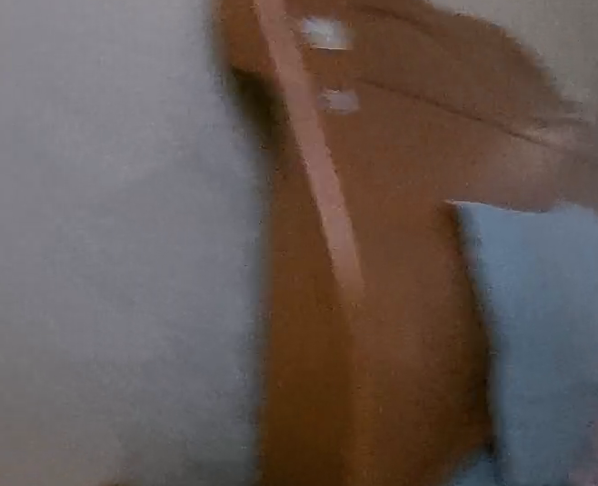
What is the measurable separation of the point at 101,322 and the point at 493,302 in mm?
445

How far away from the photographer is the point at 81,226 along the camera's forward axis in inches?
20.96

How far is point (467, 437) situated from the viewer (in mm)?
767

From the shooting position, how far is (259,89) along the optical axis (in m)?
0.693

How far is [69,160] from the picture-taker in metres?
0.516

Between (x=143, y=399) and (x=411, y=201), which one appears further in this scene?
(x=411, y=201)

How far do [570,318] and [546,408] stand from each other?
0.449 feet

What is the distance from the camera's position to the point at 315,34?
0.598m

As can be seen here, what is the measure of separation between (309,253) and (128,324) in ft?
0.559

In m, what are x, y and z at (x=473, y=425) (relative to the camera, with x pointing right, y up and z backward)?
(0.212, -0.217, -0.781)

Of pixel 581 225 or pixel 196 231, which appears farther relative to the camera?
pixel 581 225

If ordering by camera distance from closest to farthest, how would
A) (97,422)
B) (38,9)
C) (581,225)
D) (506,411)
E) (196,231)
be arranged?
(38,9)
(97,422)
(196,231)
(506,411)
(581,225)

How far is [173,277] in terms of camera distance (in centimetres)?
62.8

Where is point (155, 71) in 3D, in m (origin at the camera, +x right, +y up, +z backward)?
(-0.125, 0.155, -0.580)

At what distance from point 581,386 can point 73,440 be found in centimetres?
63.6

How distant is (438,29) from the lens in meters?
0.884

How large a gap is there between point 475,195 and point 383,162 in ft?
0.845

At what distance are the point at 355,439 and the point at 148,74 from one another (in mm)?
367

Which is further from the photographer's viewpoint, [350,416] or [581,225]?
[581,225]

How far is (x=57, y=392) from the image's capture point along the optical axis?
0.524 m

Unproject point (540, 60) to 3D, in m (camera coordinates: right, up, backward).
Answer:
(0.545, 0.437, -1.460)

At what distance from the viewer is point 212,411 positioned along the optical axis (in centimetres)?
68.9

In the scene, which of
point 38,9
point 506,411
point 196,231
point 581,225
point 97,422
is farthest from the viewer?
point 581,225
